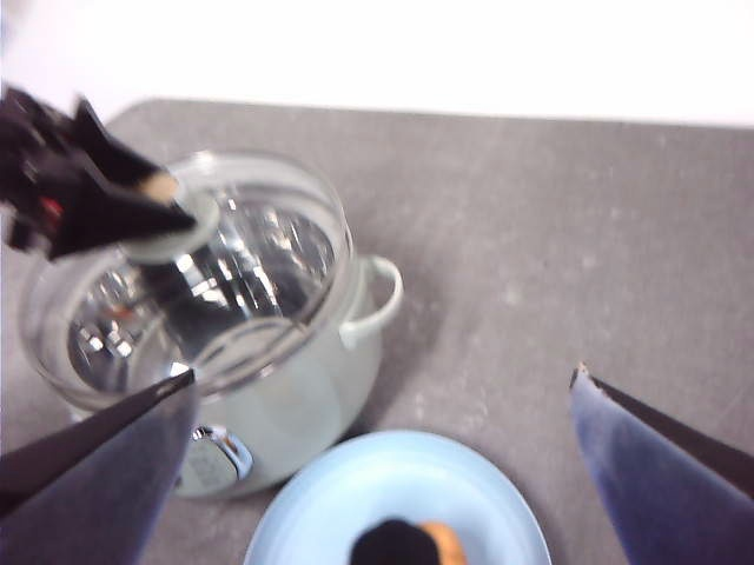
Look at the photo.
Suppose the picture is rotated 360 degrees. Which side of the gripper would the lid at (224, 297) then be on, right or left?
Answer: left
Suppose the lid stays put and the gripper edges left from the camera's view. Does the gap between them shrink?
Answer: yes
